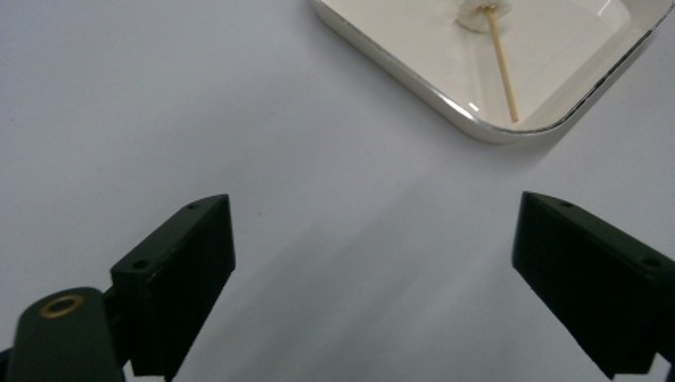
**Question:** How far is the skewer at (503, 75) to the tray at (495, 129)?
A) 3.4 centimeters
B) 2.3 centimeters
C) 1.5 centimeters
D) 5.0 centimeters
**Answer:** D

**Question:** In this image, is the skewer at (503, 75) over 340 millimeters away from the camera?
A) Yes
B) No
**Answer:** B

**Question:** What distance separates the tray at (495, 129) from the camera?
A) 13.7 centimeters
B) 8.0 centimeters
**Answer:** A

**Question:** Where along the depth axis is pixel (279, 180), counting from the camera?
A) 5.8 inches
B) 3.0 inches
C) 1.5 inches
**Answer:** A

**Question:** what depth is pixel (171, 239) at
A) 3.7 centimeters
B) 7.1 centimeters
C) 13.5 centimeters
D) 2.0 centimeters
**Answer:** B

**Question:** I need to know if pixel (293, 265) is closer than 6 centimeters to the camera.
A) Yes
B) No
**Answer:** B

